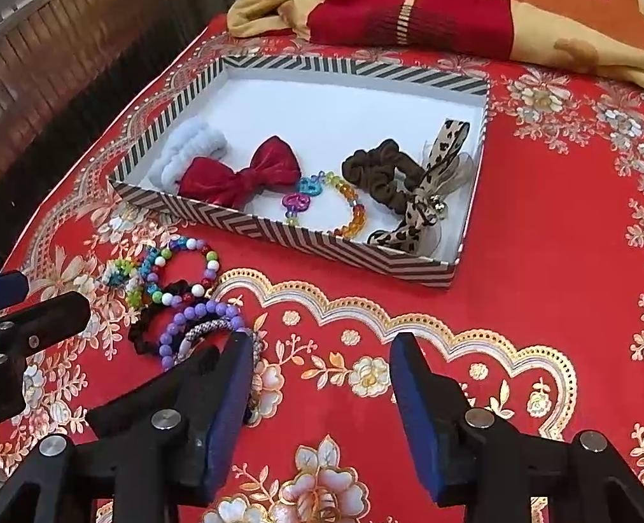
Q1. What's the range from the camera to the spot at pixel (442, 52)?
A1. 43.5 cm

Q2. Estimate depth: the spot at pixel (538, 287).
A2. 25.8 cm

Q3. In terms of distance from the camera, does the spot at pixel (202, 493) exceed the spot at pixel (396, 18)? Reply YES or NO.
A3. NO

